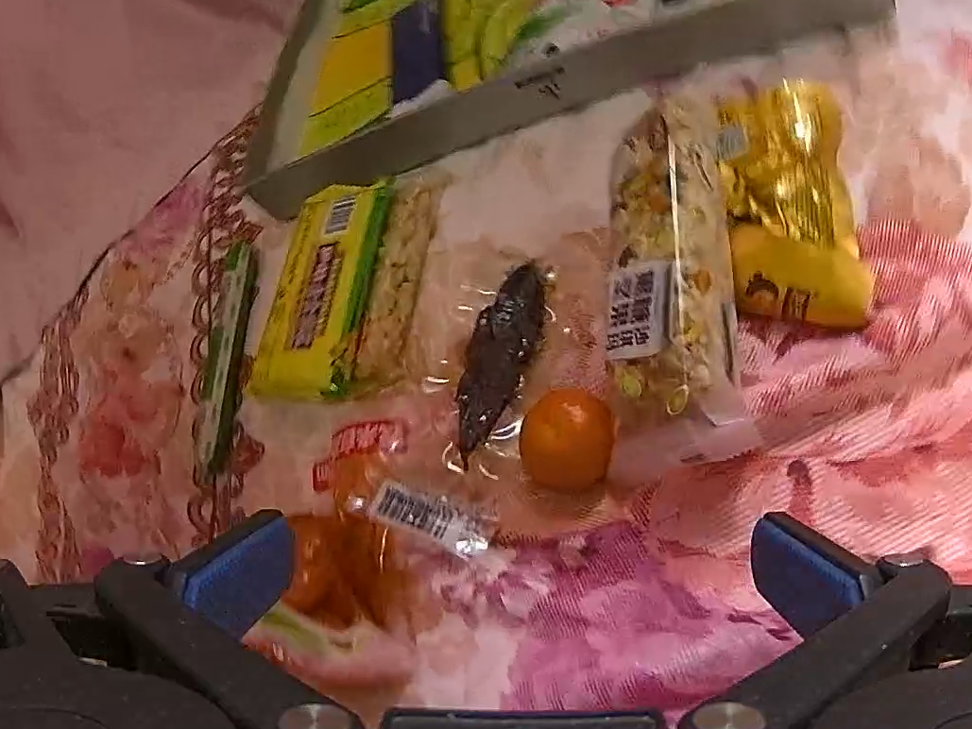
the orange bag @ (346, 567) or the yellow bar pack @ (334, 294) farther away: the yellow bar pack
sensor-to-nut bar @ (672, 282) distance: 0.214 m
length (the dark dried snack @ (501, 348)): 0.083 m
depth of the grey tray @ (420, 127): 0.328 m
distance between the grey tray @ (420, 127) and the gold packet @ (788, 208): 0.181 m
